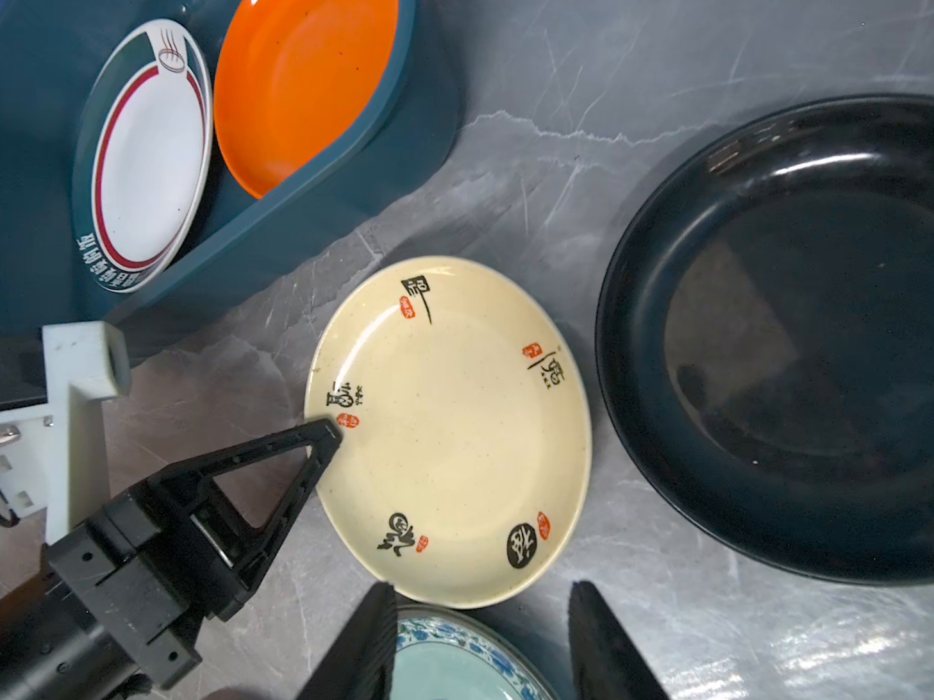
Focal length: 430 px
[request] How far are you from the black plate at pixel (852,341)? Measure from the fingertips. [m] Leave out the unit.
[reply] 0.150
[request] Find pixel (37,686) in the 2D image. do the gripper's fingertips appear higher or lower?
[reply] higher
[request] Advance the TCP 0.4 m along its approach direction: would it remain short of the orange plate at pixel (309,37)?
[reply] no
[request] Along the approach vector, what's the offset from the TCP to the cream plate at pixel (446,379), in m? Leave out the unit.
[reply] 0.128
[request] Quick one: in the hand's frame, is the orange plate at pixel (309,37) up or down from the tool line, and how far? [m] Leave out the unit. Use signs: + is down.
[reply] -0.132
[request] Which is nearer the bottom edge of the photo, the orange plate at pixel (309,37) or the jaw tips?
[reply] the jaw tips
